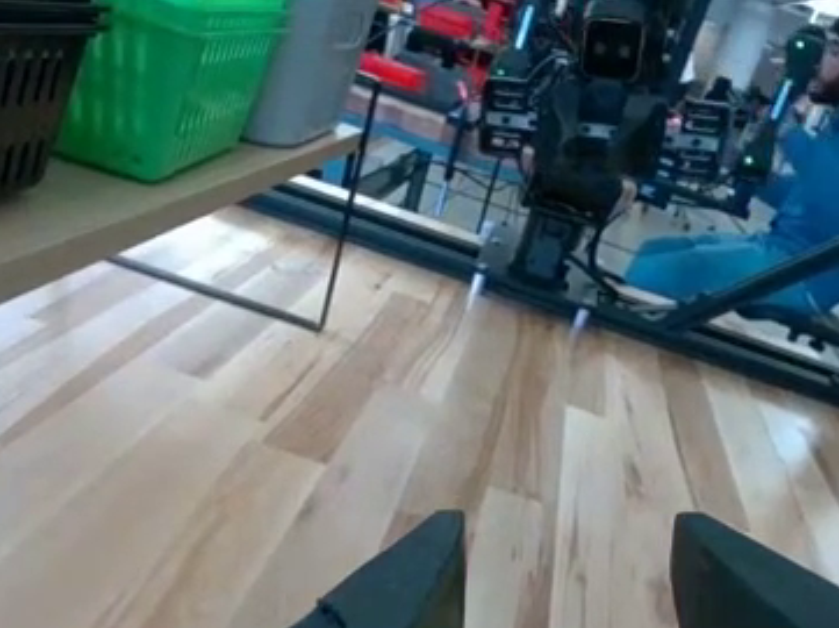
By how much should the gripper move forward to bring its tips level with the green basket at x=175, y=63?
Approx. 17.8 cm.

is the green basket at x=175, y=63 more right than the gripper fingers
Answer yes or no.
no

